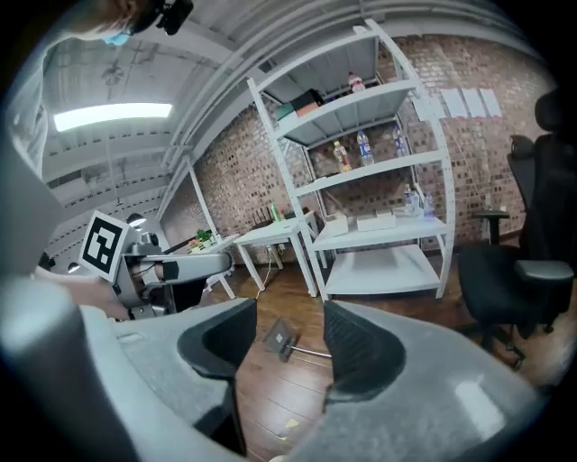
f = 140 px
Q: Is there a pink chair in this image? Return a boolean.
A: false
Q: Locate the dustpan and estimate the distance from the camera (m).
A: (279, 337), 0.874 metres
